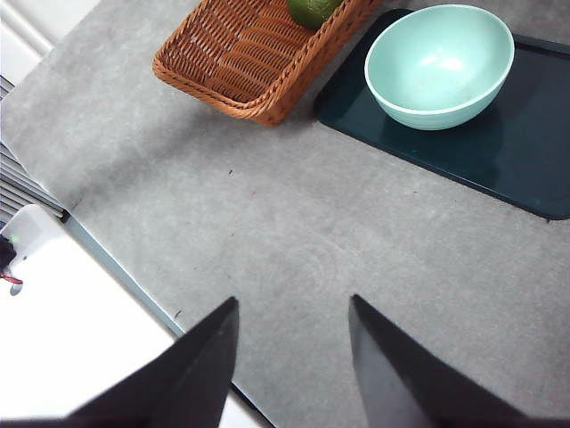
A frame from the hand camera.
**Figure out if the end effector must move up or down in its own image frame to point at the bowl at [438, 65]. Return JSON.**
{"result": "up"}

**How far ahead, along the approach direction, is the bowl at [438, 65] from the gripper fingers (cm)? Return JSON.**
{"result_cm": 31.5}

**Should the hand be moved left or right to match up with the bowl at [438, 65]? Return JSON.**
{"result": "right"}

